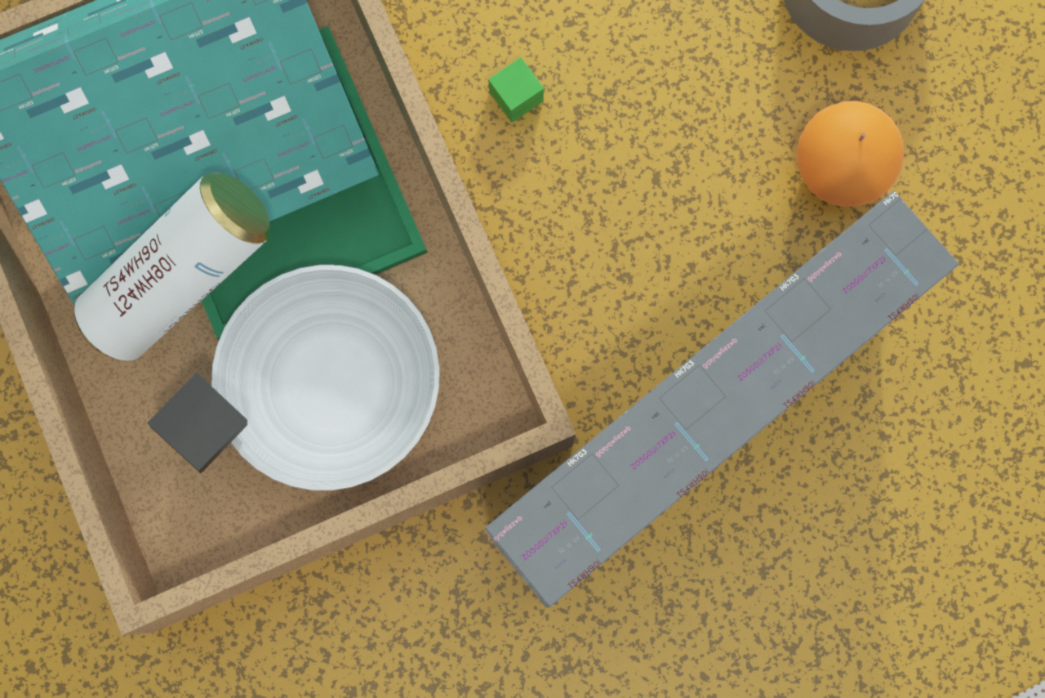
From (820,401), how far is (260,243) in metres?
0.383

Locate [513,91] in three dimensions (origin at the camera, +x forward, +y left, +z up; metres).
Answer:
(1.008, 0.006, 0.174)

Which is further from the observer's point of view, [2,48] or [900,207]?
[2,48]

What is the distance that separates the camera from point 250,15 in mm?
901

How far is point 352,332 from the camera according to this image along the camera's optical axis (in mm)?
1000

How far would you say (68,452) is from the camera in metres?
0.919

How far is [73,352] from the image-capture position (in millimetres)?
1003

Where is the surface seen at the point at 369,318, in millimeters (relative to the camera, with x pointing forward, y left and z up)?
(995, 102, 20)

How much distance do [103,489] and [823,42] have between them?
56.9 centimetres

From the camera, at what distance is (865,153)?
0.962 metres

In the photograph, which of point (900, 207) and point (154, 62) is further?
point (154, 62)

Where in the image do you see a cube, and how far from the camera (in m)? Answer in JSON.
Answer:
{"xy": [198, 422], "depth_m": 0.910}

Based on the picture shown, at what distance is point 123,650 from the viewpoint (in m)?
0.972

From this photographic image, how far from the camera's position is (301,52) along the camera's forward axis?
922 mm

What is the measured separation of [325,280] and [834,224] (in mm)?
347

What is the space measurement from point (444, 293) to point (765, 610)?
29.8 cm

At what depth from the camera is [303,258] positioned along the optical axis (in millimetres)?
1010

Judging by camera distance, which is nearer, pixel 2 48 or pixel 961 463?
pixel 2 48
